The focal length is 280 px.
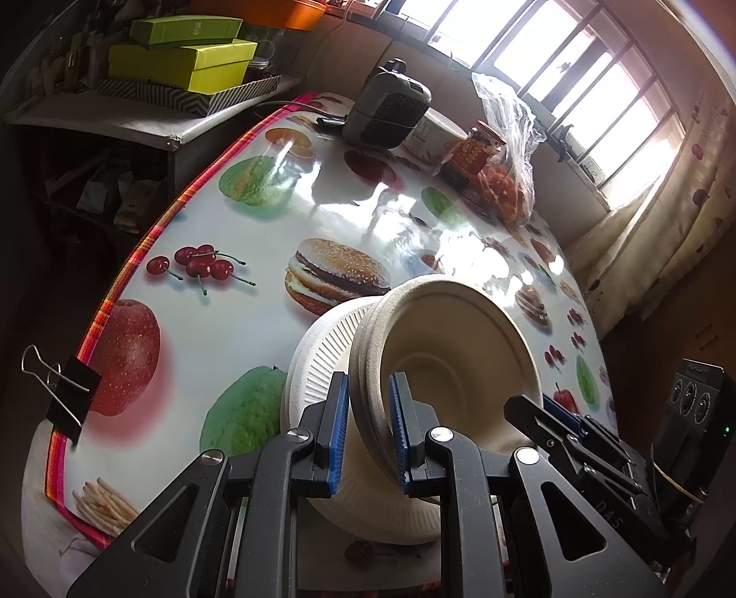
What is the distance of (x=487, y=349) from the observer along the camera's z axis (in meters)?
0.18

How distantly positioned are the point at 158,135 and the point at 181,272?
0.24 meters

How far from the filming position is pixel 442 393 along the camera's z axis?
7.38 inches

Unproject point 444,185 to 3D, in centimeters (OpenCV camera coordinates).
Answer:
(13.9, -21.8, 45.4)

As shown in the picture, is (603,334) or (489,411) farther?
(603,334)

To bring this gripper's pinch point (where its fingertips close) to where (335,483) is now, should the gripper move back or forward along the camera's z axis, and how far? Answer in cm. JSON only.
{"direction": "back", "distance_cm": 6.1}

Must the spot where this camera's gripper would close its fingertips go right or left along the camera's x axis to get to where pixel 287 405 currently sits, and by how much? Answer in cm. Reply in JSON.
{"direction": "left", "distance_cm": 4.2}

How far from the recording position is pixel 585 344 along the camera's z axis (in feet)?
1.39

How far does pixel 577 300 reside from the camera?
19.65 inches

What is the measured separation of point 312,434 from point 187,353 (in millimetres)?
119

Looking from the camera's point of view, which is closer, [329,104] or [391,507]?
[391,507]

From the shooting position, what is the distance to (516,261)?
433mm

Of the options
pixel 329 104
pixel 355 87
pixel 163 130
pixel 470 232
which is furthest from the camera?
pixel 355 87

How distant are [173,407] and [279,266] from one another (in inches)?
5.21

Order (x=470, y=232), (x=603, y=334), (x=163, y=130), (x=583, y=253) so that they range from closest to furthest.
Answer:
(x=163, y=130) → (x=470, y=232) → (x=603, y=334) → (x=583, y=253)

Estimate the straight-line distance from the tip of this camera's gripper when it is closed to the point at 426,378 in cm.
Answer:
7.1

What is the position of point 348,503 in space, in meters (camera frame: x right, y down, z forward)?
(-0.009, 0.101, 0.121)

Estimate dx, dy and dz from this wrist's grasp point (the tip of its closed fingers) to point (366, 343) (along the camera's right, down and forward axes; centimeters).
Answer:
(0.1, -2.0, -1.0)

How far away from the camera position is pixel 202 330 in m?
0.16

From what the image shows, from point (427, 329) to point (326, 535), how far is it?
0.15 metres

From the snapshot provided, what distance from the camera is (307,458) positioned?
74mm

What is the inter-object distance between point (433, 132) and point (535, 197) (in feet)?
1.58

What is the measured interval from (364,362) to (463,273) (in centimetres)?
25.3

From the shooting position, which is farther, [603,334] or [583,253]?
[583,253]

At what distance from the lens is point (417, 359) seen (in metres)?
0.18

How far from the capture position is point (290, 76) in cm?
51.2

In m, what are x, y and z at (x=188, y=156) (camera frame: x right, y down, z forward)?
(-0.267, -0.228, 0.318)
